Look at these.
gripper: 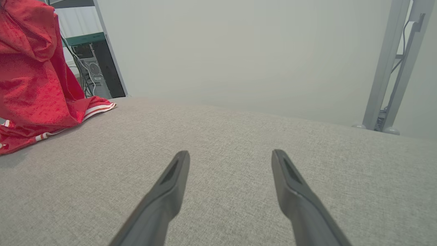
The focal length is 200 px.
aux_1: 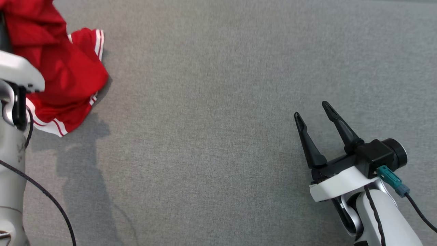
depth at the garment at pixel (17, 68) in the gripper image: 32.4 centimetres
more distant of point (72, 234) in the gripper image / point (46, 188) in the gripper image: Point (46, 188) in the gripper image
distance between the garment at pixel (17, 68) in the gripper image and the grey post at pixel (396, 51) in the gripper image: 72.4 centimetres
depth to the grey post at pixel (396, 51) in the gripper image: 43.9 centimetres
